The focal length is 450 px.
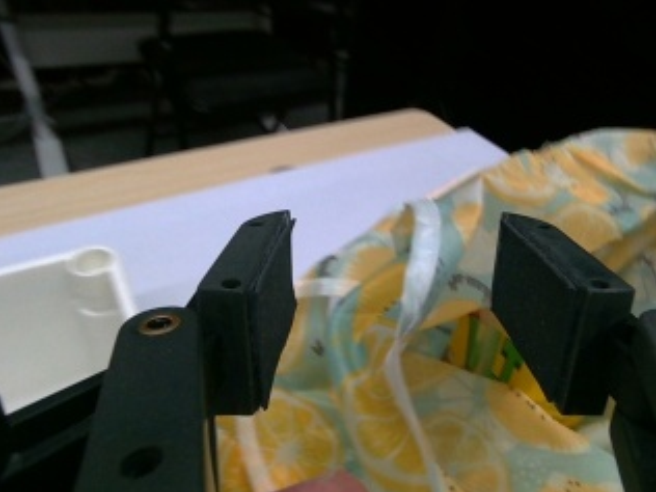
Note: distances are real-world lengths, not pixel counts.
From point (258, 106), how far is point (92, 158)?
69.6 centimetres

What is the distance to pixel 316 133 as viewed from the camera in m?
0.505

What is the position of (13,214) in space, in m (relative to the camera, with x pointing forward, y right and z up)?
(0.360, -0.237, 0.024)

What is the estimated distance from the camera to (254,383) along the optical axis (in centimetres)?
7.8

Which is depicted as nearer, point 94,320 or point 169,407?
point 169,407

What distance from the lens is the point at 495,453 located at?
18.7 cm

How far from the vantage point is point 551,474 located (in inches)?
6.93

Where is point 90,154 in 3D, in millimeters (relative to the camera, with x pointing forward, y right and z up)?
(1503, -756, 292)

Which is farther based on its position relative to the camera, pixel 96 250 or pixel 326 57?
pixel 326 57

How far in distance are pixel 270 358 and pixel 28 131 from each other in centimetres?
180.8

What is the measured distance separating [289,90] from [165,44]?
290 millimetres

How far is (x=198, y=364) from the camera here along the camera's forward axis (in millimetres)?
62

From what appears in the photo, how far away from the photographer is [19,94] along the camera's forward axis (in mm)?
1716

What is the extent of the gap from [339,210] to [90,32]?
1352mm

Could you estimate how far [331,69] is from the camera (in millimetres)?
1205

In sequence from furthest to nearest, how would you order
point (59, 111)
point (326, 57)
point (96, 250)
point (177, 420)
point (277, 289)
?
point (59, 111), point (326, 57), point (96, 250), point (277, 289), point (177, 420)

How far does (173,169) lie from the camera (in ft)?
1.405

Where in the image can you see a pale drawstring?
(414,318)
